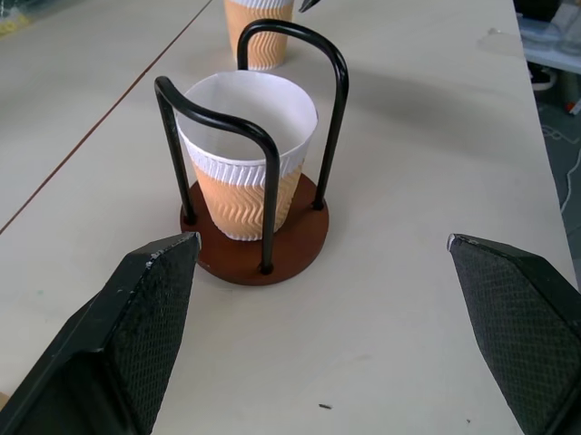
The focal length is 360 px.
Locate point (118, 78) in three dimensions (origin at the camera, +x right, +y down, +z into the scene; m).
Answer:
(-0.157, -0.129, 0.325)

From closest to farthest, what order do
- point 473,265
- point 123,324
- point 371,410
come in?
point 123,324 < point 473,265 < point 371,410

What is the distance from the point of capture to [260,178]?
0.574ft

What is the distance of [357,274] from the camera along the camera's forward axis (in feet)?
0.766

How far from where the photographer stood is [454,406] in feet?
0.628

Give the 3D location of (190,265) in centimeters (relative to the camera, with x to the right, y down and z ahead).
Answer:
(-2.6, 1.2, 9.2)

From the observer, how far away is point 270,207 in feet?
0.568

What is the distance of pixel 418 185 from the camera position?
28.0cm

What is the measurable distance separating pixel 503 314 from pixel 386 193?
0.659ft

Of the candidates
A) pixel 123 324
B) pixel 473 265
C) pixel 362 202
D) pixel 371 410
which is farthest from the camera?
pixel 362 202

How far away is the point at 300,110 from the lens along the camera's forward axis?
0.643 feet

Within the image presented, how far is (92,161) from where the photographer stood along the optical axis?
268 mm

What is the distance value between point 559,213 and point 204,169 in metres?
0.274

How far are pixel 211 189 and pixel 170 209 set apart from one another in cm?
7.4

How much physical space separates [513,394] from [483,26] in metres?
0.513

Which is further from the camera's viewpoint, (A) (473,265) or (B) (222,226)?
(B) (222,226)

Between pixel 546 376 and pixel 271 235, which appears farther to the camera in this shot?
pixel 271 235

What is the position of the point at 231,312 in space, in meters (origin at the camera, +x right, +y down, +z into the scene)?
(-0.034, 0.056, 0.212)

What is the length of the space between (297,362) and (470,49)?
411mm

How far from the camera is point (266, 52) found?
334mm

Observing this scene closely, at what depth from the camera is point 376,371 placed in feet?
0.655

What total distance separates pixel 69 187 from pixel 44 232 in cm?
3.9

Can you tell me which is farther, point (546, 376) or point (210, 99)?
point (210, 99)
